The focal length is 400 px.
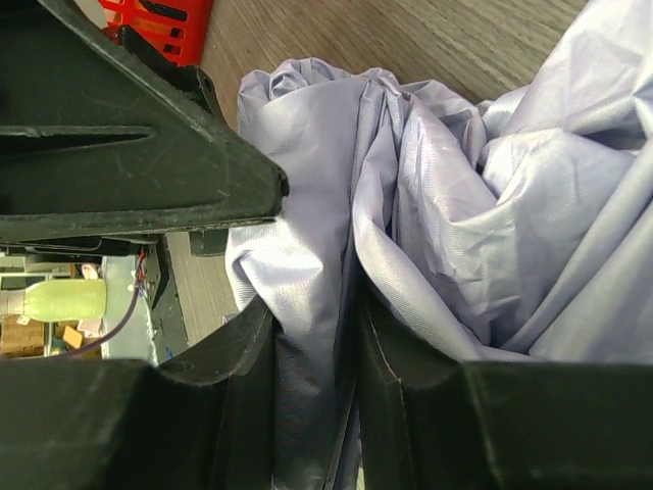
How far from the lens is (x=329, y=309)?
0.341 feet

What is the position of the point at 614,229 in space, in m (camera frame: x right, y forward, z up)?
(0.066, 0.090, 0.004)

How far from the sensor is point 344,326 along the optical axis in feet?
0.338

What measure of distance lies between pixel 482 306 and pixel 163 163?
0.090 m

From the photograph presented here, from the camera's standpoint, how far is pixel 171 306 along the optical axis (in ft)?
1.400

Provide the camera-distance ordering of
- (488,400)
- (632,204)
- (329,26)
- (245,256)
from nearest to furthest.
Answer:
(488,400), (632,204), (245,256), (329,26)

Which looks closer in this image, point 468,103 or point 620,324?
point 620,324

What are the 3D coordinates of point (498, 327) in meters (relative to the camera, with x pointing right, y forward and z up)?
(0.045, 0.105, -0.022)

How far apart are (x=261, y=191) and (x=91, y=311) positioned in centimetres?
87.5

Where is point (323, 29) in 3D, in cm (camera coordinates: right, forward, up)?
(-0.2, 20.5, 11.1)

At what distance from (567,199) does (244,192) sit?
0.257 ft

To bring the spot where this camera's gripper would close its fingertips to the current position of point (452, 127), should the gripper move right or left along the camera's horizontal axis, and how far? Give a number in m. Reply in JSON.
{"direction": "right", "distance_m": 0.042}

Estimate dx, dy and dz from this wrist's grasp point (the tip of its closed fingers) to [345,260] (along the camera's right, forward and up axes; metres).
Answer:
(0.008, -0.038, 0.013)

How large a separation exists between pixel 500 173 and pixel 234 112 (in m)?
0.240

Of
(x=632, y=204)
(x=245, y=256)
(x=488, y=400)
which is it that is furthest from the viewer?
(x=245, y=256)

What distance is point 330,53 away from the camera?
20.0 cm

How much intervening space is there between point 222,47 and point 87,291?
2.241ft

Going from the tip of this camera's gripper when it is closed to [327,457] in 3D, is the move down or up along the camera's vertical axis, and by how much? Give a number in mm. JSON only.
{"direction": "down", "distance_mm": 41}

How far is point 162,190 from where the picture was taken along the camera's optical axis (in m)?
0.103

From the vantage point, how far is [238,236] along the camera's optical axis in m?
0.113

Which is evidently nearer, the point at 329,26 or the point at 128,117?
the point at 128,117

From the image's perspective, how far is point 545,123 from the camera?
10.1 centimetres

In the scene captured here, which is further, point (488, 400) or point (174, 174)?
point (174, 174)

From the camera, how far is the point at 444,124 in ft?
0.418

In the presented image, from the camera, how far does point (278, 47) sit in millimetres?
245

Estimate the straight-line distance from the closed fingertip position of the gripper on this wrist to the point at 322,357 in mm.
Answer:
47
